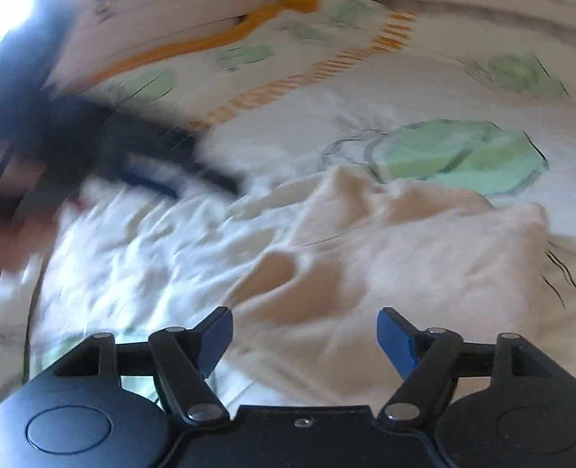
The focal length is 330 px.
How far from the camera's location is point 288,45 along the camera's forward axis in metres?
0.84

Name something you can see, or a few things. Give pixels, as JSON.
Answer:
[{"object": "beige garment", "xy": [414, 257]}]

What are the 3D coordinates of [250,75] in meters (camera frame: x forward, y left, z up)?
(0.749, 0.094, 0.387)

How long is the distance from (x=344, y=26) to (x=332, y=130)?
709 mm

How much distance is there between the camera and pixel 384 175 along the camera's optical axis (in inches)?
15.45

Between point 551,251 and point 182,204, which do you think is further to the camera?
point 182,204

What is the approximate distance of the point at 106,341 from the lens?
82 mm

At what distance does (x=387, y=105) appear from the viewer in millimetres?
567

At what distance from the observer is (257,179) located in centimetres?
41.4

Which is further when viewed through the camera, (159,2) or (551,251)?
(159,2)

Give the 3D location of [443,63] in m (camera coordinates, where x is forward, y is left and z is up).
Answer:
(0.757, -0.419, 0.473)

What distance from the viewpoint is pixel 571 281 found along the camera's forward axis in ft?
0.67

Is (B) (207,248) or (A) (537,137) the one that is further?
(A) (537,137)

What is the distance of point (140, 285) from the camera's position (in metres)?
0.29

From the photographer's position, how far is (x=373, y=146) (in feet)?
1.51

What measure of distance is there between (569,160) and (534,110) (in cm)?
21.6

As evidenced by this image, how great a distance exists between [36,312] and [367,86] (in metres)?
0.69

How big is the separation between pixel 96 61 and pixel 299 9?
0.75 m
